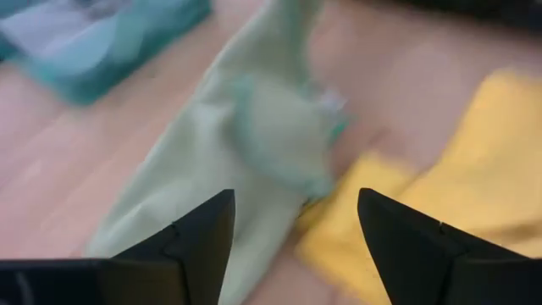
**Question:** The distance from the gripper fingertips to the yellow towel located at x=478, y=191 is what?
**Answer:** About 16.4 centimetres.

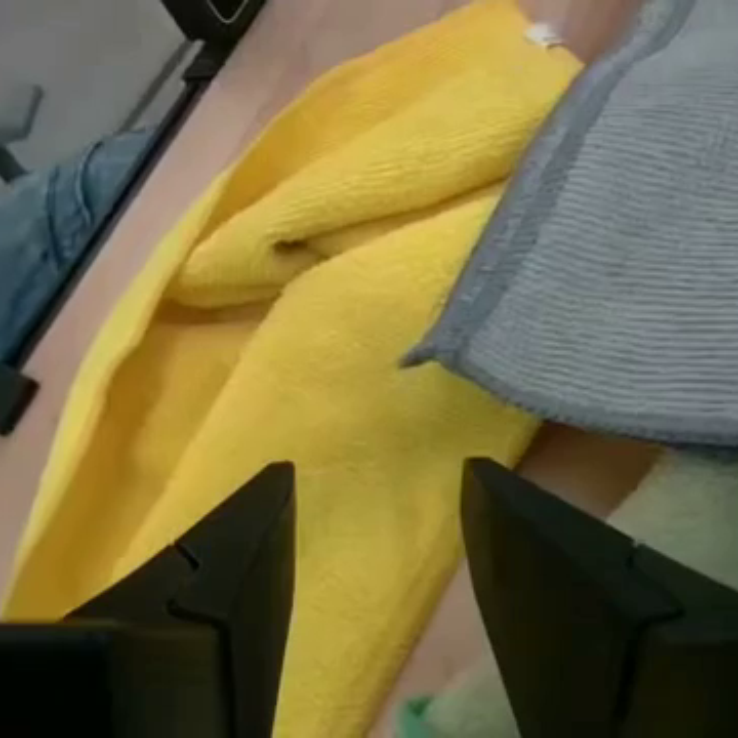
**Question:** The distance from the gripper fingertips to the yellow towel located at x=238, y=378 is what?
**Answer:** About 7.4 centimetres.

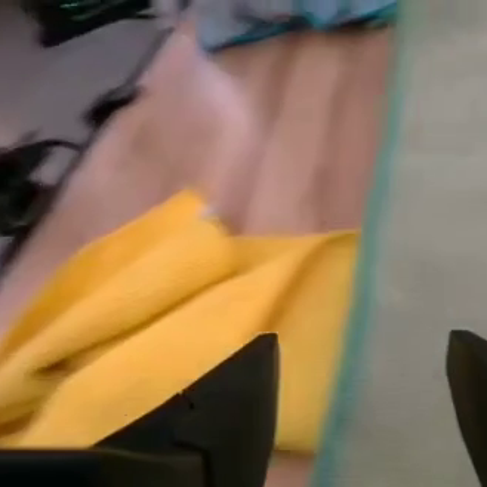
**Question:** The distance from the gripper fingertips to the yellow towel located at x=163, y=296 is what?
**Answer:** About 13.2 centimetres.

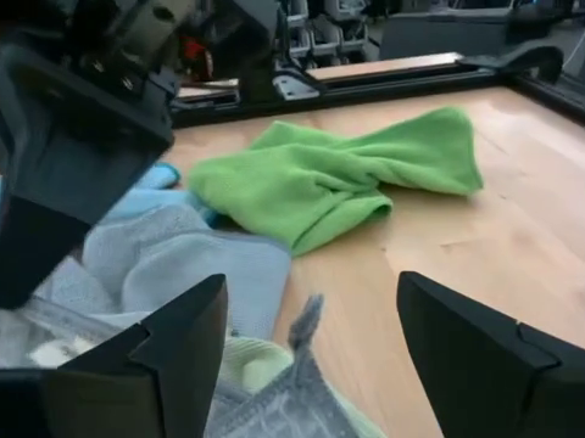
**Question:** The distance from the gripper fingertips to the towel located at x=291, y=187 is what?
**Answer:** About 24.4 centimetres.

